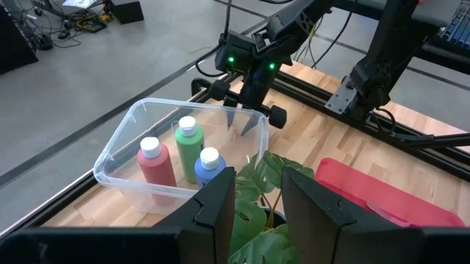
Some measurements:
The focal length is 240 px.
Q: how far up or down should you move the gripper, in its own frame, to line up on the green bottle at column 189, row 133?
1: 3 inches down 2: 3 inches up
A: 1: 3 inches down
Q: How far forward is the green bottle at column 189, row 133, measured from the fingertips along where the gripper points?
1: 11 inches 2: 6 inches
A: 1: 11 inches
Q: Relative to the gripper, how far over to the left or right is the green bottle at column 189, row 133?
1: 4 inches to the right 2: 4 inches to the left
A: 2: 4 inches to the left
